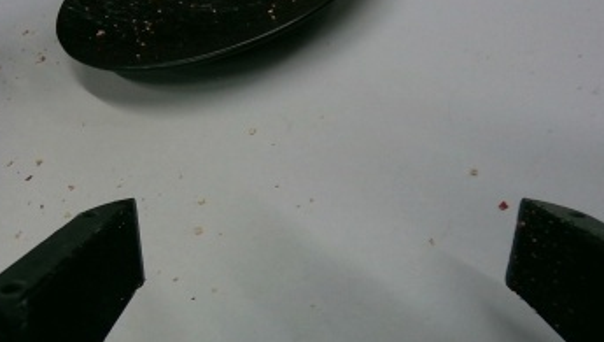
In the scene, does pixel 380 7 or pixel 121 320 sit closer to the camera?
pixel 121 320

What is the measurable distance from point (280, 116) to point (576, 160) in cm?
11.1

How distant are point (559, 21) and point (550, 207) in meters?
0.13

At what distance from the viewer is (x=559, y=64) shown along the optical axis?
0.16 m

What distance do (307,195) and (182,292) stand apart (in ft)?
0.18

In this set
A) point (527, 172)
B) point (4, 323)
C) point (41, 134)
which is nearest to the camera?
point (4, 323)

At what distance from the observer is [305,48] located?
0.20 metres

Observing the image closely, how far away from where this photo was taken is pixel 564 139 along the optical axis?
5.33 inches

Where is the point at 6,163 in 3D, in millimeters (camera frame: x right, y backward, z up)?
(-155, -193, 4)

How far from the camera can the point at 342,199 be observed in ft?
0.46

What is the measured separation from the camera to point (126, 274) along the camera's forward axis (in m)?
0.08

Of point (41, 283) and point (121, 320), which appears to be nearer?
point (41, 283)

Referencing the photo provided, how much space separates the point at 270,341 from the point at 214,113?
0.11 meters

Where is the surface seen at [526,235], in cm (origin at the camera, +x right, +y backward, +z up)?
(4.8, -8.3, -1.4)

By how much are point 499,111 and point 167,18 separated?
188 millimetres

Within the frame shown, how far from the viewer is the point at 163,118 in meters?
0.19

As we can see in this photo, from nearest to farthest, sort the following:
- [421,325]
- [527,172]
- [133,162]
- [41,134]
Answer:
[421,325] → [527,172] → [133,162] → [41,134]

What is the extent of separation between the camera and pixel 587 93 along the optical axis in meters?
0.14

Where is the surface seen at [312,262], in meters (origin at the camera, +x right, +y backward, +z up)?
(0.003, -0.127, -0.030)

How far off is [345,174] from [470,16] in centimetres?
10.7

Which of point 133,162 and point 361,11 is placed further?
point 361,11

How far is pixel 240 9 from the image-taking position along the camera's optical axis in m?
0.22

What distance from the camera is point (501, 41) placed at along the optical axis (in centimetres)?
17.1
